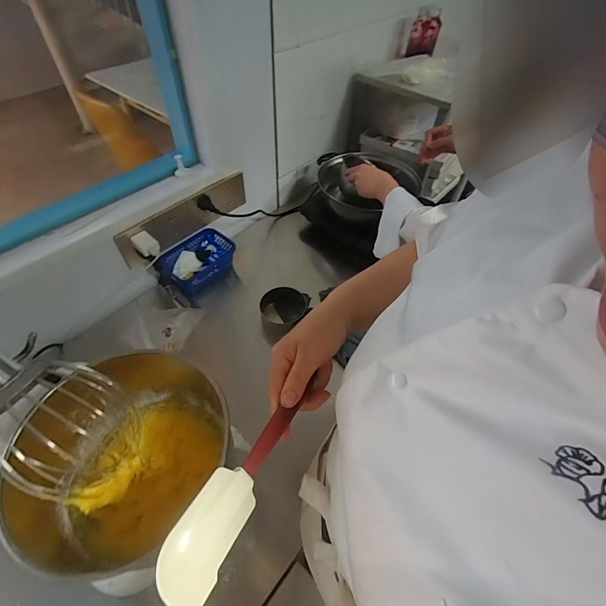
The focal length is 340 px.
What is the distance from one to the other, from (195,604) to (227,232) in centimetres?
84.7

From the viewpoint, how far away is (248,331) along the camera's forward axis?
76.7 centimetres

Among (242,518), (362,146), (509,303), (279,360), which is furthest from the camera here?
(362,146)

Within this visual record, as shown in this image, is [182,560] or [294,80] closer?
[182,560]

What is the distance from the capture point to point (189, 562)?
0.762ft

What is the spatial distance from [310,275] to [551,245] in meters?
0.822

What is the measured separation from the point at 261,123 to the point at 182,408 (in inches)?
31.83

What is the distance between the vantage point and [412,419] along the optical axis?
0.223 meters

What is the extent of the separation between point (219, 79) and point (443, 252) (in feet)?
2.324

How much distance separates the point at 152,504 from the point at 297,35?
0.914 m

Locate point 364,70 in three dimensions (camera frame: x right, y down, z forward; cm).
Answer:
(19.2, -72.1, 103.9)

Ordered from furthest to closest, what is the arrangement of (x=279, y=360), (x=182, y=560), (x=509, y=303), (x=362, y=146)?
(x=362, y=146) → (x=279, y=360) → (x=182, y=560) → (x=509, y=303)

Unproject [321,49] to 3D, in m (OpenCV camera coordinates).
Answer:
(0.045, -0.621, 0.822)

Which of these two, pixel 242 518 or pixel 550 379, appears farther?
pixel 242 518

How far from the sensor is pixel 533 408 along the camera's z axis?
0.172 meters

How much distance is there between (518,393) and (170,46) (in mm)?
757

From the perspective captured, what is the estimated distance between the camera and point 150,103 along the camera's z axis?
63.84 inches

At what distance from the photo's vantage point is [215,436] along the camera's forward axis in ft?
1.717

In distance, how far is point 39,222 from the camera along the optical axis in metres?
0.616

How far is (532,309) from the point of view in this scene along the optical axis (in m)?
0.180

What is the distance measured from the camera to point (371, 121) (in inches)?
41.12

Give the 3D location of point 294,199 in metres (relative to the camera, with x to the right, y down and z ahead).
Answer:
(-0.026, -0.329, 1.062)

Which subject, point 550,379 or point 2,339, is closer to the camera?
point 550,379
